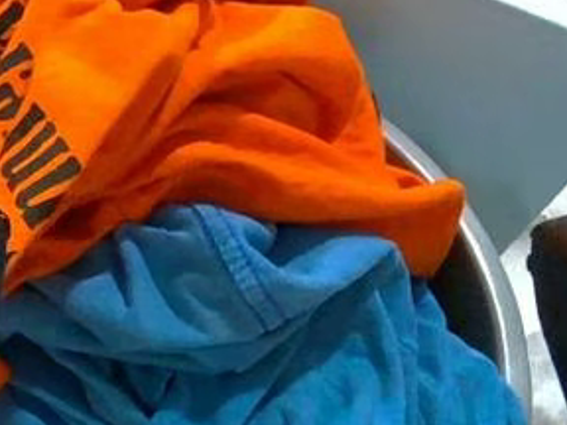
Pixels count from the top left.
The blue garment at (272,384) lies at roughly 0.25 m from the camera.
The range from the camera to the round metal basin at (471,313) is 0.35 m.
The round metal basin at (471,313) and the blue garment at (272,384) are 0.13 m apart.
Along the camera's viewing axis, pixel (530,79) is 0.40 m out.
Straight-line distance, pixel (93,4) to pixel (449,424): 0.18 m.
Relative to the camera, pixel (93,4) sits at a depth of 0.23 m.
